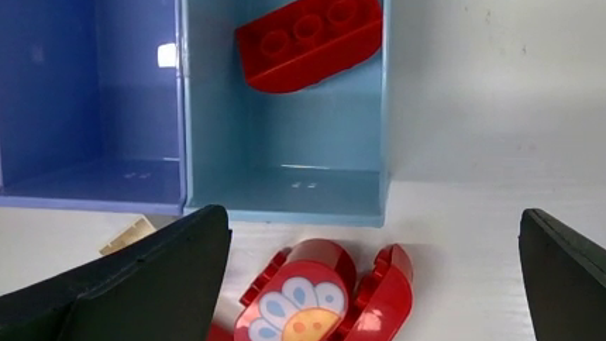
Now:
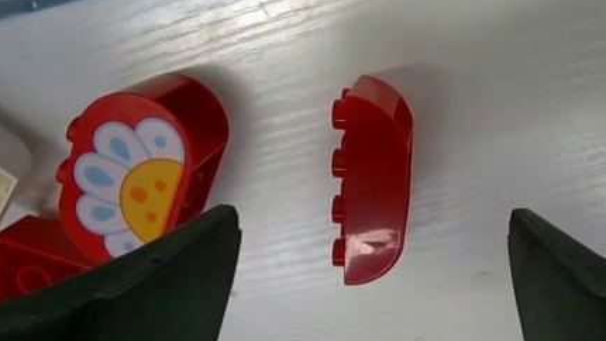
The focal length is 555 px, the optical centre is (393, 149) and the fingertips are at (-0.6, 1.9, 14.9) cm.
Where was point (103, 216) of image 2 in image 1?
[266, 335]
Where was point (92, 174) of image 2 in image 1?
[271, 306]
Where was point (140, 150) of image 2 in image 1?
[313, 299]
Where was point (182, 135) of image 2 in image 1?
[345, 297]
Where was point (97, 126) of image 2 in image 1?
[290, 277]
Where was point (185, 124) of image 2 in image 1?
[347, 290]
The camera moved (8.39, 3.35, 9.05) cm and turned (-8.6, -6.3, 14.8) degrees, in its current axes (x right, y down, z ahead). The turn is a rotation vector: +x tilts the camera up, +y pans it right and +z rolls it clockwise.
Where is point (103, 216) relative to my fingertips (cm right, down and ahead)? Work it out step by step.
Match in image 1: (266, 335)
Lens distortion: small
Corrected for the turn = (266, 335) rotated by (8.6, 6.3, -14.8) degrees = (370, 262)
Disparity in x = 370 − 103 = 267 px
Pixels from centre = 370 − 393 = -23 px
Depth = (focal length × move right − pixels from centre × move ahead) ÷ disparity = (555 × 8.39 − (-23) × 9.05) ÷ 267 = (4656.45 − (-208.15)) ÷ 267 = 4864.6 ÷ 267 = 18.2 cm
Right of the camera = (x − centre x) × depth ÷ focal length = (103 − 393) × 18.2 ÷ 555 = -9.5 cm
Down from the camera = (y − centre y) × depth ÷ focal length = (216 − 149) × 18.2 ÷ 555 = 2.2 cm
Offset = (right, down, depth) − fingertips = (-9.5, 2.2, 18.2) − (-0.6, 1.9, 14.9) = (-8.9, 0.3, 3.3) cm
Is that point where the fingertips would close? no
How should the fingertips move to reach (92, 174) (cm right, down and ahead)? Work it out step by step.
Match in image 1: (271, 306)
Lens distortion: small
Corrected for the turn = (271, 306) rotated by (8.6, 6.3, -14.8) degrees = (367, 235)
Disparity in x = 367 − 92 = 275 px
Pixels from centre = 367 − 393 = -26 px
Depth = (focal length × move right − pixels from centre × move ahead) ÷ disparity = (555 × 8.39 − (-26) × 9.05) ÷ 275 = (4656.45 − (-235.3)) ÷ 275 = 4891.75 ÷ 275 = 17.8 cm
Right of the camera = (x − centre x) × depth ÷ focal length = (92 − 393) × 17.8 ÷ 555 = -9.7 cm
Down from the camera = (y − centre y) × depth ÷ focal length = (174 − 149) × 17.8 ÷ 555 = 0.8 cm
Offset = (right, down, depth) − fingertips = (-9.7, 0.8, 17.8) − (-0.6, 1.9, 14.9) = (-9.1, -1.1, 2.9) cm
Is that point where the fingertips would close? no
